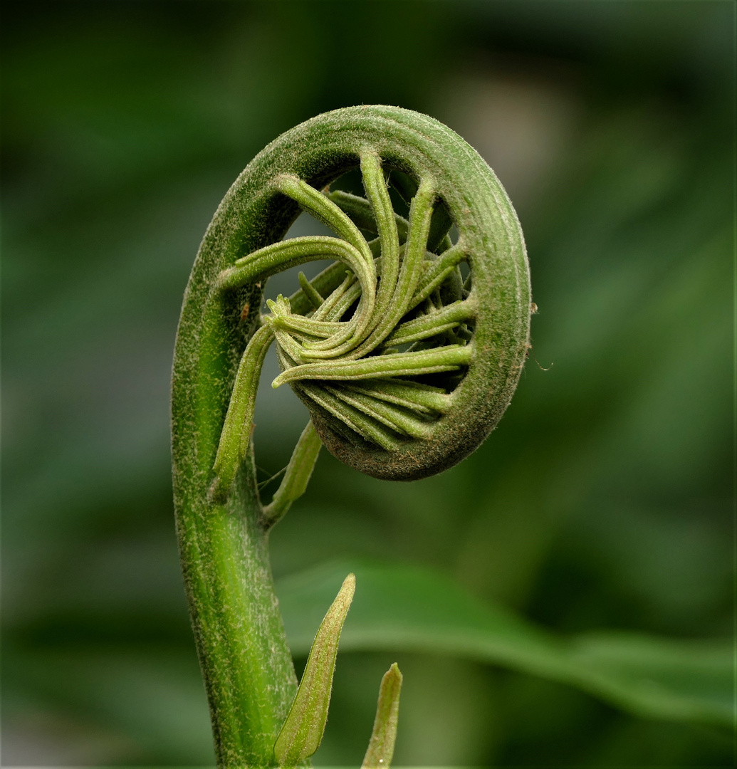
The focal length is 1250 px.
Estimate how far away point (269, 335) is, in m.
0.156
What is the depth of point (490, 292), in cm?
14.1
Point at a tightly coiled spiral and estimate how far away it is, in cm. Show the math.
Pixel: (380, 291)
Edges: (349, 110), (404, 479)
Size in pixels = √((404 - 349)² + (479 - 110)²) = 373 px
True size ≈ 4.4 cm
Distance = focal length × true size / size in pixels = 1250 × 4.4 / 373 = 14.7 cm
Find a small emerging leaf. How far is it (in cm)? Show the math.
Pixel: (314, 686)
Edges: (289, 766), (351, 574)
Size in pixels = √((351 - 289)² + (766 - 574)²) = 202 px
True size ≈ 2.4 cm
Distance = focal length × true size / size in pixels = 1250 × 2.4 / 202 = 14.9 cm
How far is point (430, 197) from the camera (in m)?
0.143
